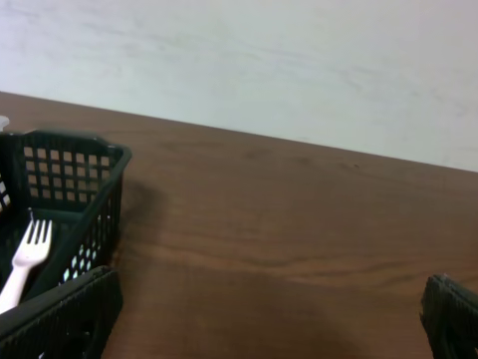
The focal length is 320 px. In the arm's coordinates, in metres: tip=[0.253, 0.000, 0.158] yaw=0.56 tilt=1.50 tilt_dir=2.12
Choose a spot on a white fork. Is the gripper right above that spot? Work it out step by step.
White fork: at (22, 261)
Where the gripper would land: below the image
Gap right in the image ~ -0.196 m
Gap up in the image ~ 0.136 m
Image right, in the arm's axes = (cos(yaw), sin(yaw)) = (cos(0.56), sin(0.56)) = (0.847, 0.531)
Image up, in the arm's axes = (-sin(yaw), cos(yaw)) = (-0.531, 0.847)
Move = gap right * image right + gap up * image up = -0.196 * (0.847, 0.531) + 0.136 * (-0.531, 0.847) = (-0.238, 0.011) m
Target = tip + move = (0.253, 0.000) + (-0.238, 0.011) = (0.015, 0.011) m
Length of the move = sqrt((-0.238)**2 + 0.011**2) = 0.238 m
Lined up (within 0.02 m)? 0.238 >= 0.02, so no
